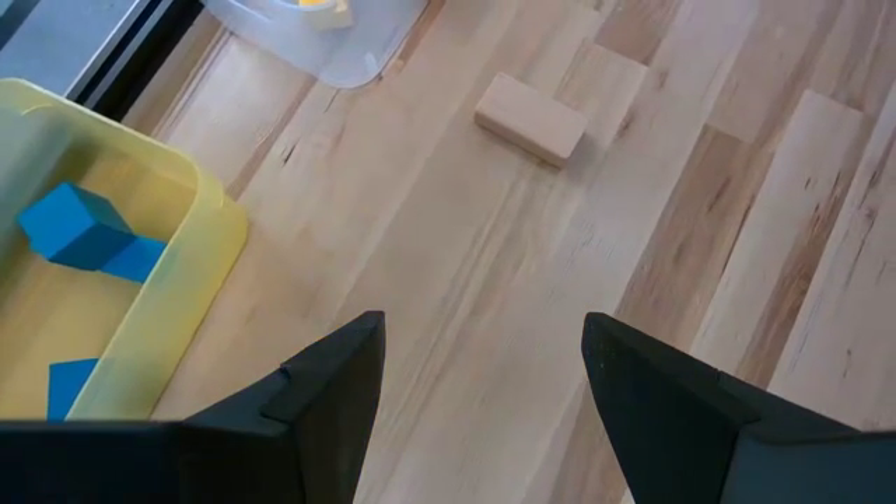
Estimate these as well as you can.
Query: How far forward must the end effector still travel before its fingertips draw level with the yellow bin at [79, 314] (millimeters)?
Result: 132 mm
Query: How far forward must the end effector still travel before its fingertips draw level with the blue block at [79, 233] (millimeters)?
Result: 112 mm
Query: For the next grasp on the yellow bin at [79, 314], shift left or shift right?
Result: Left
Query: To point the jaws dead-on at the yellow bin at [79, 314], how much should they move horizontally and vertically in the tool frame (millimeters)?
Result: Left: 223 mm, down: 63 mm
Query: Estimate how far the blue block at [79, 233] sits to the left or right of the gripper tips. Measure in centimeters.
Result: Left: 19.2 cm
